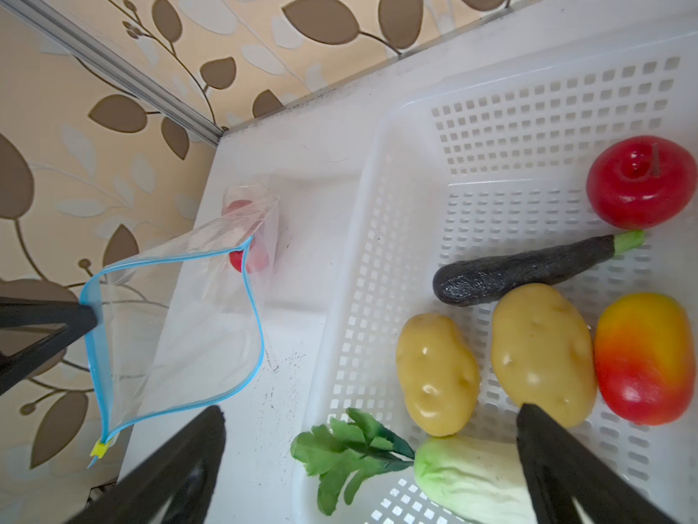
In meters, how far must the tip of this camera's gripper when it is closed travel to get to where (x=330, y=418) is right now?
0.152

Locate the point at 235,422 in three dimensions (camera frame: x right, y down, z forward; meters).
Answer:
(-0.156, 0.210, 0.432)

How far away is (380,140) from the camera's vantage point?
273 millimetres

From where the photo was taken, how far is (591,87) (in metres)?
0.193

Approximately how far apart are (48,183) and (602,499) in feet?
2.553

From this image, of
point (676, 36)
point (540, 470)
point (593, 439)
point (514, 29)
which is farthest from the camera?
point (514, 29)

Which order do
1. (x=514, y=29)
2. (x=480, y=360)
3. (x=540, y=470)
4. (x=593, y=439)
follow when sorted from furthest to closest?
1. (x=514, y=29)
2. (x=480, y=360)
3. (x=593, y=439)
4. (x=540, y=470)

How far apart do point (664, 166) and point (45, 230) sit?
32.32 inches

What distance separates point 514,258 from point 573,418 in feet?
0.369

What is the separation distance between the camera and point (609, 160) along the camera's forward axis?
199mm

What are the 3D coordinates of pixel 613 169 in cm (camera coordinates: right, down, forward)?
(19.2, -6.3, 19.6)

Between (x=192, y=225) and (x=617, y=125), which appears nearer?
(x=617, y=125)

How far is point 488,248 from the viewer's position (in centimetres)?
28.2

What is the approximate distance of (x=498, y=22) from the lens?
35.3 centimetres

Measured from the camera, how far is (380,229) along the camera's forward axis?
27.1 cm

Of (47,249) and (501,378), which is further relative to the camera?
(47,249)

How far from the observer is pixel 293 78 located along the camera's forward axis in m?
0.562

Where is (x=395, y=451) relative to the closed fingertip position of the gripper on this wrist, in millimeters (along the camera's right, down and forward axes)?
(32, 95, 143)

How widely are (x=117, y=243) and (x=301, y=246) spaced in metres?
0.431

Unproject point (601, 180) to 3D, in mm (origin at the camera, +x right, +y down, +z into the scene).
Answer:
(188, -57, 202)

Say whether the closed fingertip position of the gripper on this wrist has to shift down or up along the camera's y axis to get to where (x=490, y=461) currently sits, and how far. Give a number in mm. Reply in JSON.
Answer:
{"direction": "down", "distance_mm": 81}

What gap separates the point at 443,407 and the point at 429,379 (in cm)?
2.0

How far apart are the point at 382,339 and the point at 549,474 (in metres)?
0.199

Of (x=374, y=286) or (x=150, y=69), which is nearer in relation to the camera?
(x=374, y=286)

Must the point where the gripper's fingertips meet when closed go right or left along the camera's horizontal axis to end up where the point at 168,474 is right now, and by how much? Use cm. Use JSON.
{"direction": "left", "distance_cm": 5.0}

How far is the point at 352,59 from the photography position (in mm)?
495

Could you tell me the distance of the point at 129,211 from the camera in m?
0.647
